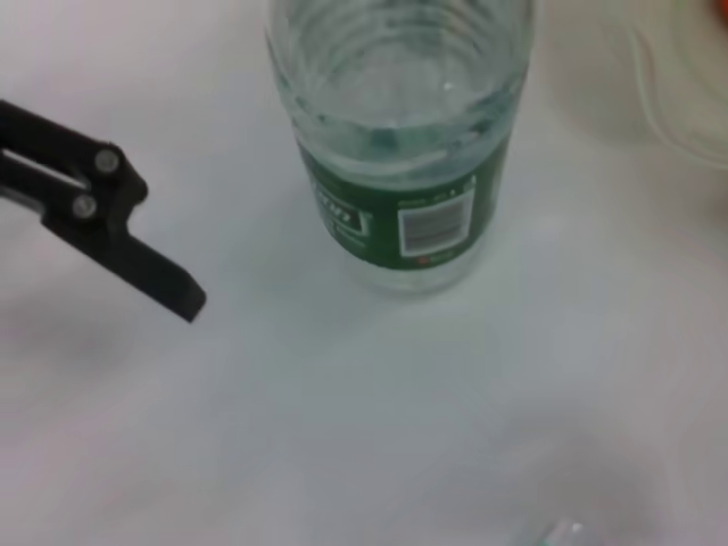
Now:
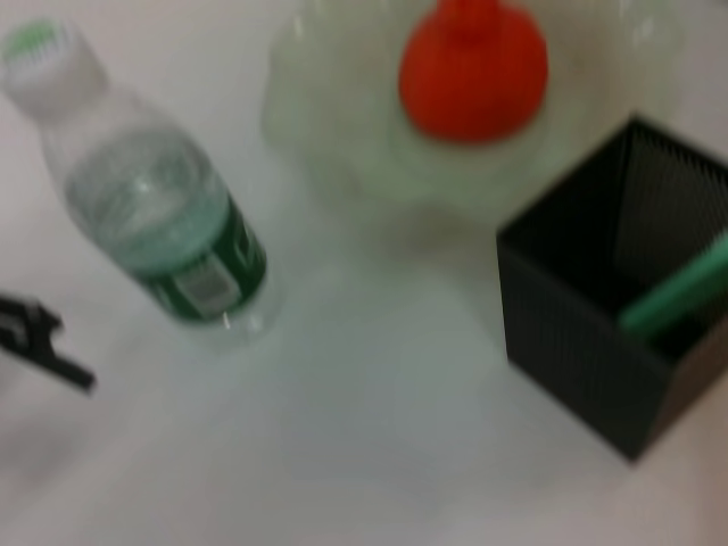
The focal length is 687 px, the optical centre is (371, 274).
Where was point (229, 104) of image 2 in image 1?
out of view
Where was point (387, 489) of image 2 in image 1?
out of view
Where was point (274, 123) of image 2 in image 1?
out of view
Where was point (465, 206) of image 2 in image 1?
out of view
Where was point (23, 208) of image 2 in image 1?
out of view
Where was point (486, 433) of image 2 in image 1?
out of view
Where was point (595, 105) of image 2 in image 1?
out of view
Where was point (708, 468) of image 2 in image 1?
out of view
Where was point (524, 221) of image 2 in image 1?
out of view
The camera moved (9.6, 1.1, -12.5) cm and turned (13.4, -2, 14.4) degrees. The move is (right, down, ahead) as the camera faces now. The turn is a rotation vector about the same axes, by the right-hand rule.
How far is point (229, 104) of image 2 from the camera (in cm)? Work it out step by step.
Match in image 1: out of view, so can't triangulate
Depth by eye ≈ 47.6 cm
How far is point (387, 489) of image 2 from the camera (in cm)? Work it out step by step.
Match in image 1: out of view, so can't triangulate
Depth by eye ≈ 30.3 cm
